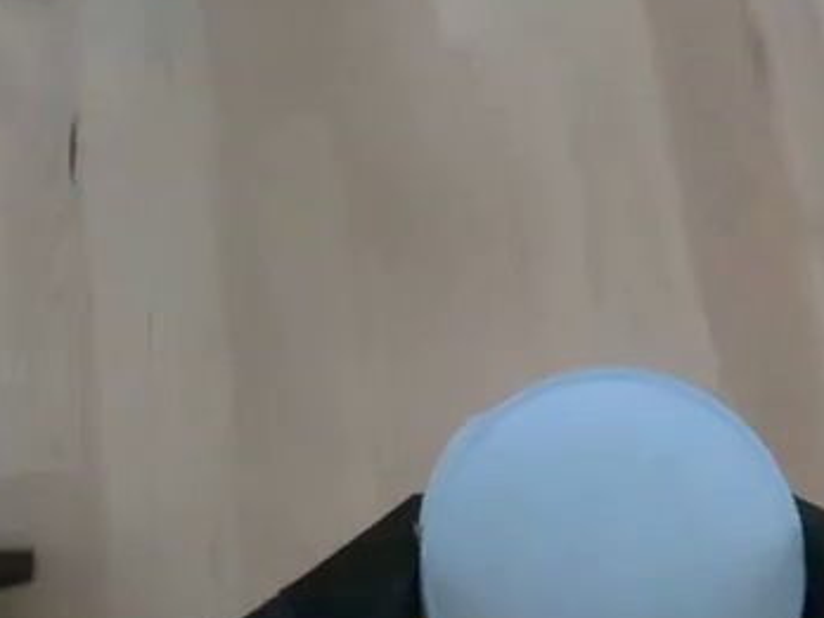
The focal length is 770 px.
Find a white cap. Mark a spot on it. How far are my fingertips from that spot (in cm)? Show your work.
Where the fingertips would meet: pixel (599, 527), depth: about 10.9 cm
White cap: pixel (614, 583), depth: about 8.8 cm
Ahead = object depth - fingertip depth = 8.8 - 10.9 = -2.1 cm
Right of the fingertips: about 0.0 cm
Down from the fingertips: about 0.3 cm
Straight-line distance = sqrt(ahead^2 + right^2 + down^2) = sqrt((-2.1)^2 + 0.0^2 + 0.3^2) = 2.1 cm
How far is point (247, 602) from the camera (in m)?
0.271
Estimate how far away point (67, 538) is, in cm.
26.5
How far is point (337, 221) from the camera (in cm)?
30.1
